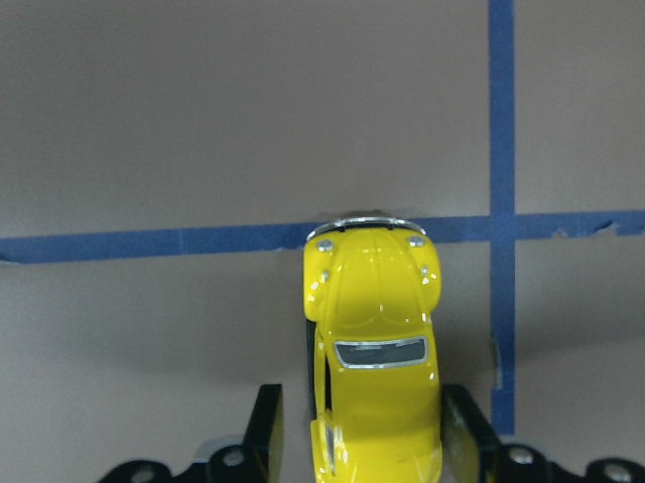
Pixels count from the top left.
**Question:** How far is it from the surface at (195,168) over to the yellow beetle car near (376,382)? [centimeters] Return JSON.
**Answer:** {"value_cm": 9.6}

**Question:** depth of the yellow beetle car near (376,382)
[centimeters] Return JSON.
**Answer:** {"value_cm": 13.7}

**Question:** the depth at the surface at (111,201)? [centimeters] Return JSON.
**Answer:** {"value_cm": 16.6}

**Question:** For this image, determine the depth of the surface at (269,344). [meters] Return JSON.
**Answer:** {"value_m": 0.175}

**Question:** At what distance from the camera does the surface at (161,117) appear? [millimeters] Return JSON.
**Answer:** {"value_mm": 164}

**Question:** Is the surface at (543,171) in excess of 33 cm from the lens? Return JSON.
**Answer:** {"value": false}

